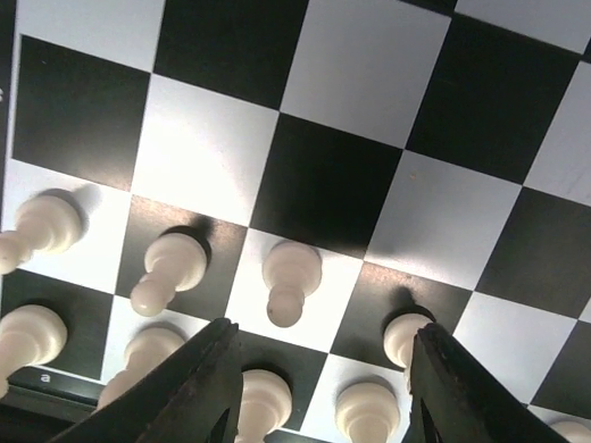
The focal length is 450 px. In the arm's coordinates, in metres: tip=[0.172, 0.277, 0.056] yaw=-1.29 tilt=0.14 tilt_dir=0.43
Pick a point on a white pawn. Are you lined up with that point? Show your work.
White pawn: pixel (48, 225)
Where the gripper would land: (333, 284)
Error right in the image ≈ -0.070 m
Error up in the image ≈ 0.019 m
Image right, in the arm's axes = (cos(yaw), sin(yaw)) = (cos(-1.29), sin(-1.29)) = (0.277, -0.961)
Image up, in the arm's axes = (-sin(yaw), cos(yaw)) = (0.961, 0.277)
Move = error right × image right + error up × image up = -0.070 × (0.277, -0.961) + 0.019 × (0.961, 0.277) = (-0.001, 0.073) m
Target = tip + move = (0.172, 0.277) + (-0.001, 0.073) = (0.171, 0.350) m
Length of the move = √((-0.001)² + 0.073²) = 0.073 m
Lined up (within 0.02 m)? 0.073 ≥ 0.02, so no
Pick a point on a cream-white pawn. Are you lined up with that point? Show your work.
Cream-white pawn: pixel (174, 259)
Where the gripper would land: (333, 284)
Error right in the image ≈ -0.039 m
Error up in the image ≈ 0.011 m
Image right, in the arm's axes = (cos(yaw), sin(yaw)) = (cos(-1.29), sin(-1.29)) = (0.277, -0.961)
Image up, in the arm's axes = (-sin(yaw), cos(yaw)) = (0.961, 0.277)
Move = error right × image right + error up × image up = -0.039 × (0.277, -0.961) + 0.011 × (0.961, 0.277) = (0.000, 0.041) m
Target = tip + move = (0.172, 0.277) + (0.000, 0.041) = (0.172, 0.318) m
Length of the move = √(0.000² + 0.041²) = 0.041 m
Lined up (within 0.02 m)? 0.041 ≥ 0.02, so no
